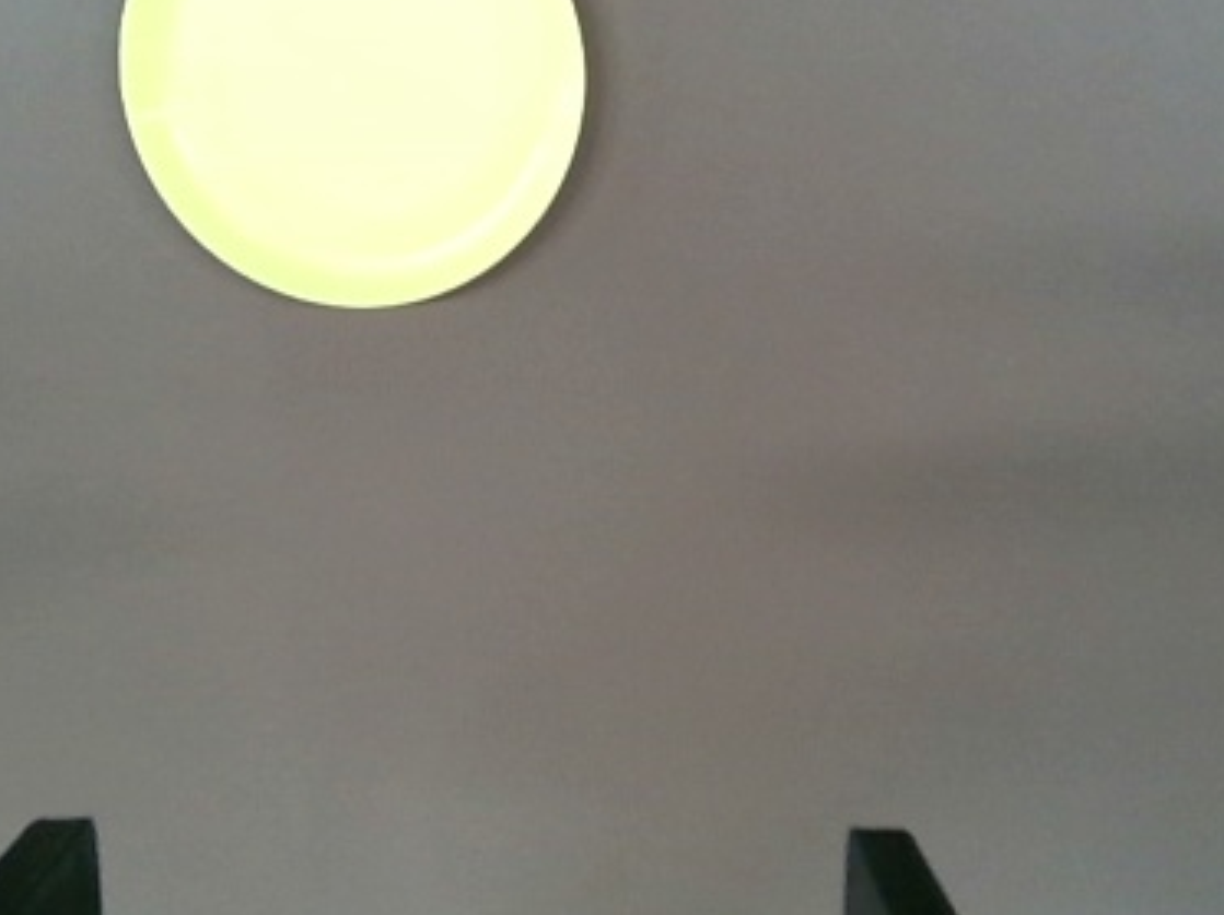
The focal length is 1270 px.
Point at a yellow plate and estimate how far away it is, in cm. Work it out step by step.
Location: (352, 40)
Endpoints: (119, 68), (582, 68)
Apparent size = 582 - 119 = 463 px
Physical size ≈ 18.5 cm
Depth = focal length * physical size / apparent size = 1270 * 18.5 / 463 = 50.7 cm
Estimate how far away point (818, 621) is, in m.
0.59
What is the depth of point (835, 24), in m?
0.51
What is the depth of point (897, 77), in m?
0.51
